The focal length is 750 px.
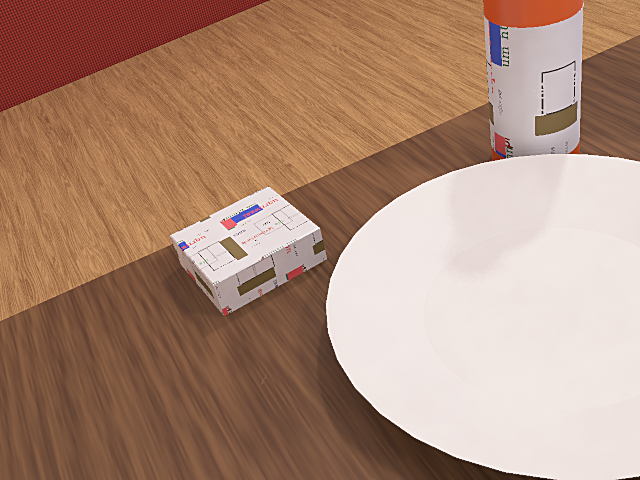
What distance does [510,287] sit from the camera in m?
0.453

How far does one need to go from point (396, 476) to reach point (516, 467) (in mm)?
63

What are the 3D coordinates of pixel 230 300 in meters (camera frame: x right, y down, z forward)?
(-0.057, 0.039, 0.482)

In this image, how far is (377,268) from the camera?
47.1cm

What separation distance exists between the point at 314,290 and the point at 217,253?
0.223ft

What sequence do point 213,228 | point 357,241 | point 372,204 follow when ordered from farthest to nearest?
point 372,204 → point 213,228 → point 357,241

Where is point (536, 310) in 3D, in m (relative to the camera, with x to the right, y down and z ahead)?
(0.125, 0.041, 0.434)

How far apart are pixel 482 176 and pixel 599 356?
16.2cm

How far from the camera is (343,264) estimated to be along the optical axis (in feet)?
1.531

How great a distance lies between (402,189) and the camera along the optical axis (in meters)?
0.560

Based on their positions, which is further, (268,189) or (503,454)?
(268,189)

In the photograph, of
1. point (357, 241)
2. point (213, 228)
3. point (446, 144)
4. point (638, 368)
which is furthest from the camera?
point (446, 144)

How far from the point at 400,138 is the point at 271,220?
192.1 cm

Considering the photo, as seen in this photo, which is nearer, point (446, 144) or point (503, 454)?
point (503, 454)

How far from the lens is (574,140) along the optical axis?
1.737 ft

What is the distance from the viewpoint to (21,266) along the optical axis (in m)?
2.219

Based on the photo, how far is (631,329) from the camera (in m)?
0.410

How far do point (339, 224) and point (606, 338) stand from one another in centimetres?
20.4

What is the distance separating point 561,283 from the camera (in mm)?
447

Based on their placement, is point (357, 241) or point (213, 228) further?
point (213, 228)

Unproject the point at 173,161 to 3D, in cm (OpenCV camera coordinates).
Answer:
(-49.4, -26.5, 254.2)

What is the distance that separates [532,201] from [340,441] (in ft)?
0.707

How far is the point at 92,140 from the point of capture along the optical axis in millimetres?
2778
